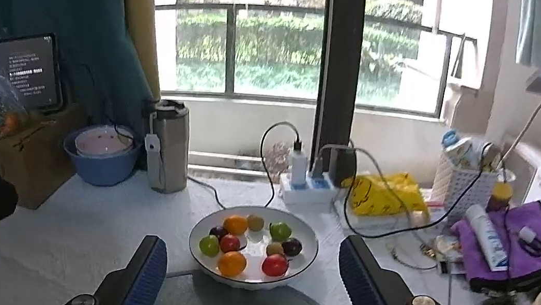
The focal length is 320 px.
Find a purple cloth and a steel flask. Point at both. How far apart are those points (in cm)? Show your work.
Purple cloth: pixel (511, 242), depth ≈ 36.1 cm
Steel flask: pixel (168, 146), depth ≈ 54.3 cm
Gap in the image plane ≈ 57.2 cm
Depth gap = 54.3 - 36.1 = 18.2 cm
Total distance = √(gap in the image plane² + depth gap²) = √(57.2² + 18.2²) = 60.0 cm
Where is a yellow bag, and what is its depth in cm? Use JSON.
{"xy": [387, 200], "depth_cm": 48.4}
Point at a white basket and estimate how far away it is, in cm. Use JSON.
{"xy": [469, 179], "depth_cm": 44.3}
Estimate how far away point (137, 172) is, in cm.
64.3
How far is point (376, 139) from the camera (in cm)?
199.9
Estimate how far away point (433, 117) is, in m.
2.02
